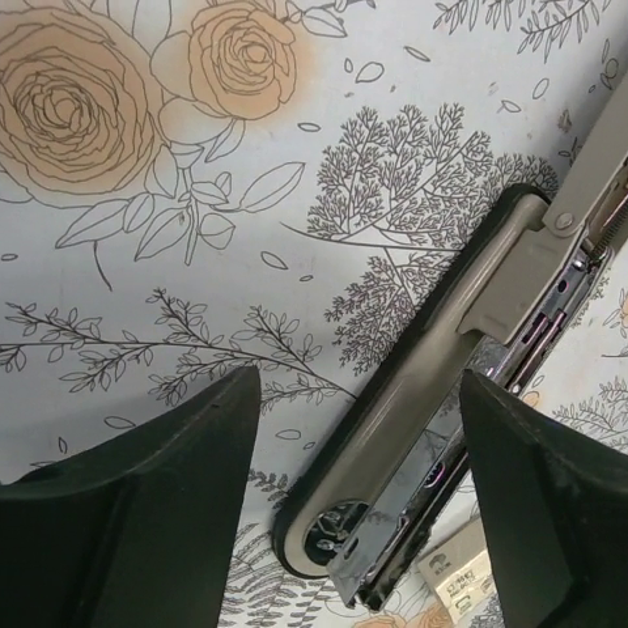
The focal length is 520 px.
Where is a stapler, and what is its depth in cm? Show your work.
Location: (353, 522)
Opposite edges: (470, 241), (576, 313)
Size in the image = sqrt((576 - 470)^2 + (313 - 241)^2) = 128 px
Physical size ≈ 4.1 cm
Depth = focal length * physical size / size in the image = 520 * 4.1 / 128 = 16.7 cm
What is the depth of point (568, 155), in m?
0.175
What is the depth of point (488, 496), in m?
0.119
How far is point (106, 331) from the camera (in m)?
0.132
